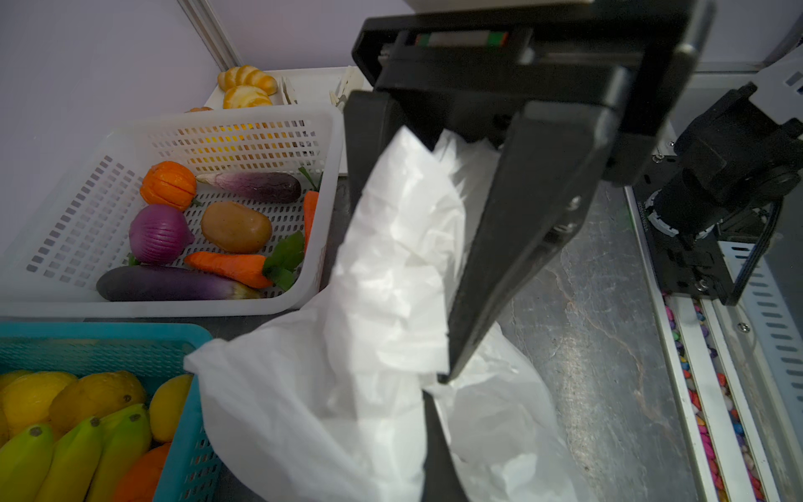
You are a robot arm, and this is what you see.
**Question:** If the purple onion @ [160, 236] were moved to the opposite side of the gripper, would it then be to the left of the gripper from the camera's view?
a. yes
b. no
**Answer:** b

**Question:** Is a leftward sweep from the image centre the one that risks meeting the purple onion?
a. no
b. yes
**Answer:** b

